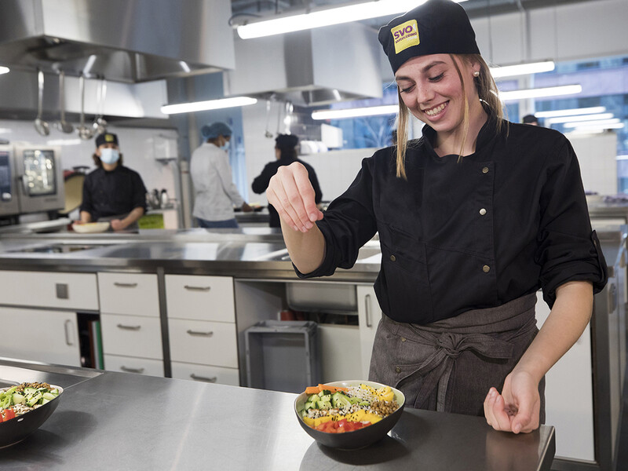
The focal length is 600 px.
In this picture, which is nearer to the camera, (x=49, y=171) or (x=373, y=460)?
(x=373, y=460)

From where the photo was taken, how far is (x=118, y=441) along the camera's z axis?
108 centimetres

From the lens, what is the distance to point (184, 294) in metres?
3.02

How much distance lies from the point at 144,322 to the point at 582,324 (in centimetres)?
249

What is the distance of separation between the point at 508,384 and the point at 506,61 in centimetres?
770

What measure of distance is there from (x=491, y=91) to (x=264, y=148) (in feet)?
24.8

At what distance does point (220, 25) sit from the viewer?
11.3 feet

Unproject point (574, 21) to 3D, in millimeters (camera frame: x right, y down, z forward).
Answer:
(3289, -2703, 7590)

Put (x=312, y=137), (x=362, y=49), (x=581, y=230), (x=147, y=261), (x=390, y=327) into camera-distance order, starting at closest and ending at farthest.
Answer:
1. (x=581, y=230)
2. (x=390, y=327)
3. (x=147, y=261)
4. (x=362, y=49)
5. (x=312, y=137)

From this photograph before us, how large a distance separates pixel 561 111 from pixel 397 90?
25.1 feet

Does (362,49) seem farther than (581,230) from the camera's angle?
Yes

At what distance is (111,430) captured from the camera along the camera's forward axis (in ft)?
3.69

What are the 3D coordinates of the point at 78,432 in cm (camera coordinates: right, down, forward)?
(-44, 37, 112)

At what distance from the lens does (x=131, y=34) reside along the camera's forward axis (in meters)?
2.87

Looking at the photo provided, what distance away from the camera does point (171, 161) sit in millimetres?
8602

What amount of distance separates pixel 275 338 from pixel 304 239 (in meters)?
1.78

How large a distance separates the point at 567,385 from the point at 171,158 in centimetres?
689

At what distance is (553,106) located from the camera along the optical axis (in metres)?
8.27

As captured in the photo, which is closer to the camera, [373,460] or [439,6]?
[373,460]

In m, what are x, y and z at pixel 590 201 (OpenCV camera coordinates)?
(2.59, -0.32, 5.62)

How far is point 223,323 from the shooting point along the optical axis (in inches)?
116

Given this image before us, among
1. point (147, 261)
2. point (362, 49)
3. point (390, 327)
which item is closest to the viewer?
point (390, 327)

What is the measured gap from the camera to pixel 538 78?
26.7 ft
